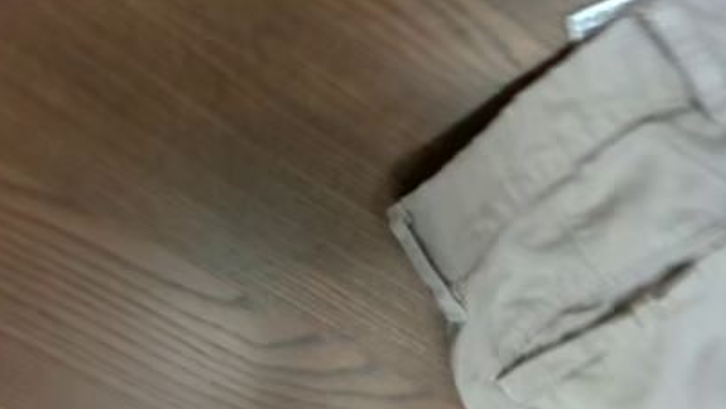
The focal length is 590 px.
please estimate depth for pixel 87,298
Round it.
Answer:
0.28 m
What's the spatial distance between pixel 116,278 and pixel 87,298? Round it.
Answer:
0.02 m
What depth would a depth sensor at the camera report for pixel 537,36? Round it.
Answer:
0.24 m
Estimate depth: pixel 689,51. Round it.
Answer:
0.23 m
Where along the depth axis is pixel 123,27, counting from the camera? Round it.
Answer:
0.24 m
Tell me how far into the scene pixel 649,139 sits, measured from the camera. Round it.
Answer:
0.24 m
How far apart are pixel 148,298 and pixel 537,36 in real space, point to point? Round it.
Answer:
0.21 m
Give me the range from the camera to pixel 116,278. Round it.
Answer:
0.27 m
